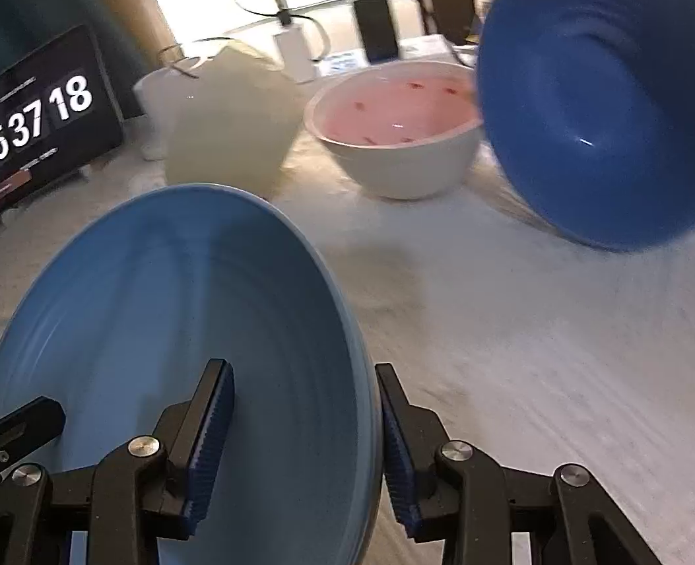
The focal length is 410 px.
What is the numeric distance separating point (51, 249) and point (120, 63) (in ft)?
0.797

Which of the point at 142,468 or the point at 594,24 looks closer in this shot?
the point at 142,468

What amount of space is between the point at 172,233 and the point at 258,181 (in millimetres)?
103

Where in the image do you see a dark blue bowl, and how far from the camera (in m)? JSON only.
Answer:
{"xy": [609, 92], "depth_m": 0.208}

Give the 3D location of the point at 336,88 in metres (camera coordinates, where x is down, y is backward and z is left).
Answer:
(-0.137, -0.266, 0.005)

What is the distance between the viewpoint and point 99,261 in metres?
0.165

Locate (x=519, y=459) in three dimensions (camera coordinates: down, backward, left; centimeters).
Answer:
(7.1, -14.3, -7.1)

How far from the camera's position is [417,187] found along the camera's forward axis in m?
0.231

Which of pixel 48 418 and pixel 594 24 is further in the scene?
pixel 594 24

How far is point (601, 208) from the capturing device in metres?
0.200

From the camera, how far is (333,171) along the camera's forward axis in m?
0.293

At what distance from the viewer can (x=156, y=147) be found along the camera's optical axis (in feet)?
1.238

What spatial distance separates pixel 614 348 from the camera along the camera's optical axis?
0.160 metres

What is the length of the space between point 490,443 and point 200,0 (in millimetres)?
2089

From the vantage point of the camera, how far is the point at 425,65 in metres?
0.264

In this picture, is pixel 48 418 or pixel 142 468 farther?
pixel 48 418

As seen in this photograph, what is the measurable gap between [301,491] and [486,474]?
0.053 meters

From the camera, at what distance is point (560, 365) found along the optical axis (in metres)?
0.164
